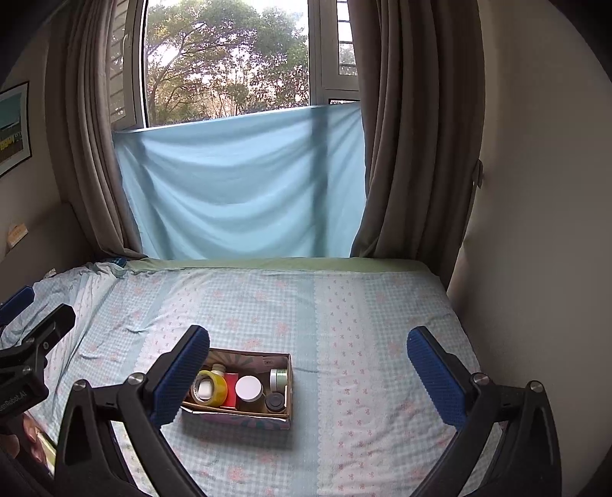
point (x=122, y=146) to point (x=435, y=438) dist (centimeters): 175
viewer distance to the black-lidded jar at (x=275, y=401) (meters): 0.49
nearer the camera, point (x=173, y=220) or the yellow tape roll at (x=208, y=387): yellow tape roll at (x=208, y=387)
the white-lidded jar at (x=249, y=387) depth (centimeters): 52
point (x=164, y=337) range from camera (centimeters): 68
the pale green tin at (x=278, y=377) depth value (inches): 21
